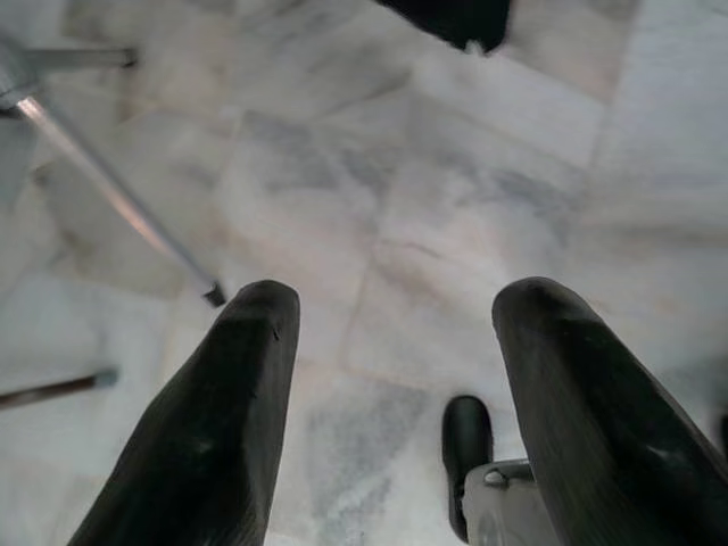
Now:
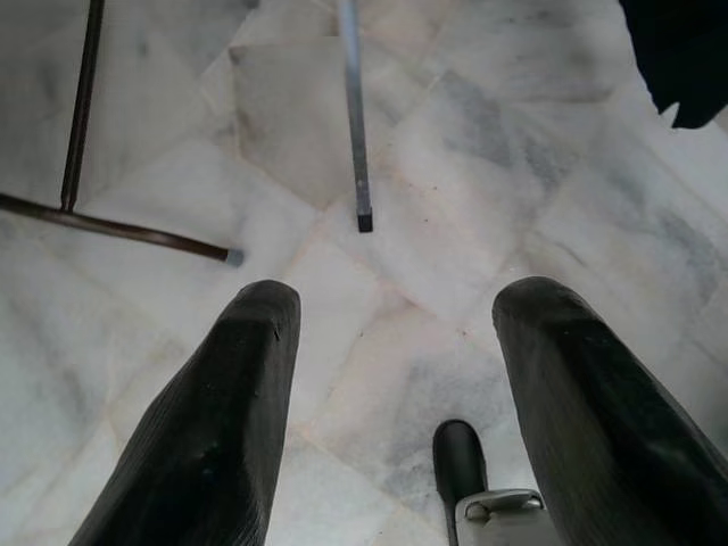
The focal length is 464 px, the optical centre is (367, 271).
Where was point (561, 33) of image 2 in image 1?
[347, 27]
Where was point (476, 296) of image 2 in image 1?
[344, 327]
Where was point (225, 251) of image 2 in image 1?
[93, 379]
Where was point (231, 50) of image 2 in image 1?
[34, 174]
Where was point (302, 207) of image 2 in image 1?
[153, 305]
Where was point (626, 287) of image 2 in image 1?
[484, 261]
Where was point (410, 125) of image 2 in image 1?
[227, 183]
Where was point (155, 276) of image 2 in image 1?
[41, 425]
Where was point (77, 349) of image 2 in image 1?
out of view
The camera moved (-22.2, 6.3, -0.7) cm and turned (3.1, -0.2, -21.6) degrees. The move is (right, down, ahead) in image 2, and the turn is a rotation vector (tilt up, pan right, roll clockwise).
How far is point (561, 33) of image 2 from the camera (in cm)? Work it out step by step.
Same point in image 1: (347, 27)
Lens distortion: small
Without the rotation = (347, 27) rotated by (-3.1, 0.2, 21.6) degrees = (433, 67)
Parallax in x = 433 − 561 = -128 px
Pixels from centre = 433 − 367 = 66 px
Depth = (focal length × move right − pixels from centre × move ahead) ÷ parallax = (464 × (-22.2) − 66 × (-0.7)) ÷ (-128) = (-10300.8 − (-46.2)) ÷ (-128) = -10254.6 ÷ (-128) = 80.1 cm
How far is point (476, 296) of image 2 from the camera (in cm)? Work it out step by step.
Same point in image 1: (344, 327)
Lens distortion: small
Without the rotation = (344, 327) rotated by (-3.1, 0.2, 21.6) degrees = (322, 340)
Parallax in x = 322 − 476 = -154 px
Pixels from centre = 322 − 367 = -45 px
Depth = (focal length × move right − pixels from centre × move ahead) ÷ parallax = (464 × (-22.2) − (-45) × (-0.7)) ÷ (-154) = (-10300.8 − 31.5) ÷ (-154) = -10332.3 ÷ (-154) = 67.1 cm
